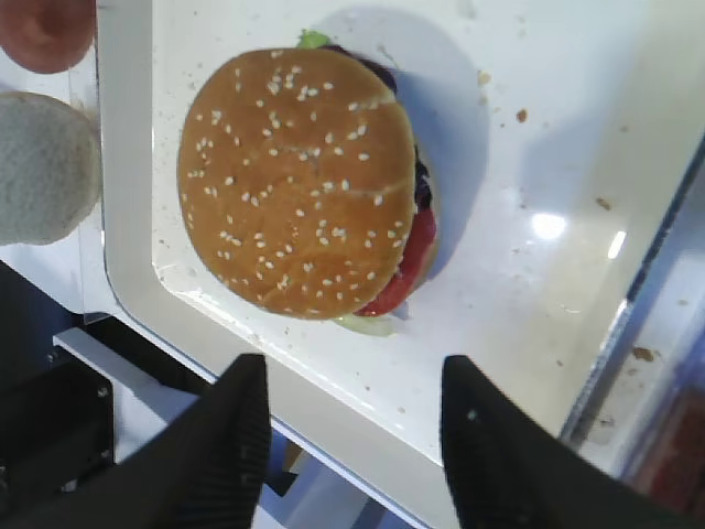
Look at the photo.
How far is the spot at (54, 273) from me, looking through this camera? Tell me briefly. Maybe 408mm.
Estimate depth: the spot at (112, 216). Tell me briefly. I'd estimate 297mm.
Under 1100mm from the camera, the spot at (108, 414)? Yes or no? yes
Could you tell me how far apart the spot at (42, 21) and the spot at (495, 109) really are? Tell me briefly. The distance is about 216mm.
